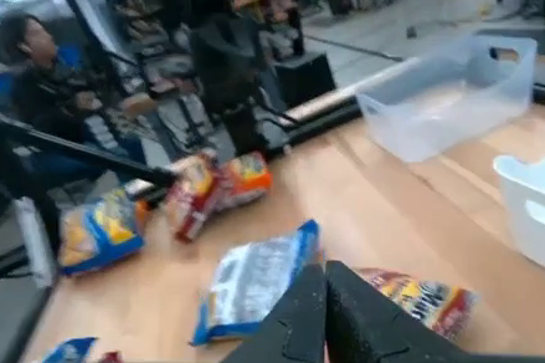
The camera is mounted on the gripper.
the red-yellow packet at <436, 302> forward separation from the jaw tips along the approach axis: 0.140 m.
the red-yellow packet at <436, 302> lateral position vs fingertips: 0.094 m to the right.
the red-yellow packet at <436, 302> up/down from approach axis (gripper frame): 0.096 m down.
